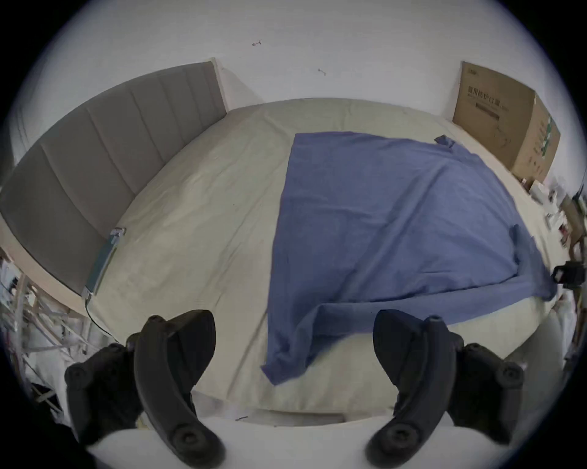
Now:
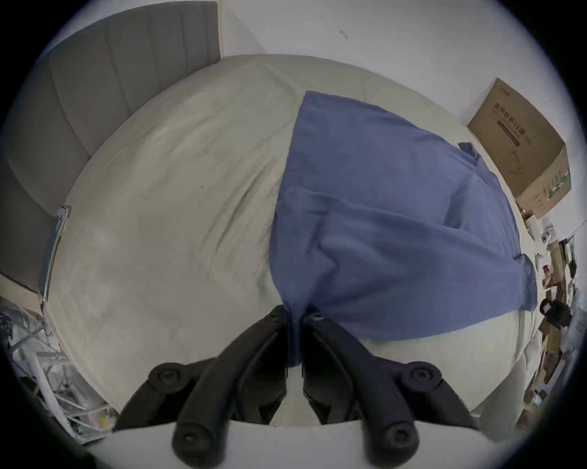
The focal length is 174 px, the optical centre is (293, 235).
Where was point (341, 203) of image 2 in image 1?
[324, 200]
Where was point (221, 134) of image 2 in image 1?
[242, 174]
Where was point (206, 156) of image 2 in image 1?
[234, 188]
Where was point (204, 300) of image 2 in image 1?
[242, 263]
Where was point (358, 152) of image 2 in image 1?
[335, 168]
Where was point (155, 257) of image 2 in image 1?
[207, 247]
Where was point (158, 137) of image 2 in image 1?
[194, 180]
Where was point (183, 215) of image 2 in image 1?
[225, 221]
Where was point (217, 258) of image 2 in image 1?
[249, 240]
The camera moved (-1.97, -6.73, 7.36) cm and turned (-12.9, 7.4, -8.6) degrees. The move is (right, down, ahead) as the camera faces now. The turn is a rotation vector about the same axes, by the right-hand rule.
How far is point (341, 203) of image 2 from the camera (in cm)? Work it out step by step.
In image 1: (324, 200)
Lens distortion: small
With the camera's turn undone = (324, 200) rotated by (12.9, -7.4, 8.6) degrees = (311, 161)
Shift in y = 161 - 203 = -42 px
Pixels from centre = 161 - 235 = -74 px
Depth = (focal length * move down - pixels from centre * move ahead) / shift = (174 * (-6.73) - (-74) * 7.36) / (-42) = (-1171.02 - (-544.64)) / (-42) = -626.38 / (-42) = 14.9 cm
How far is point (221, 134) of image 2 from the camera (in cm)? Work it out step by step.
In image 1: (242, 174)
Lens distortion: too large to triangulate
Depth by eye ≈ 18.5 cm
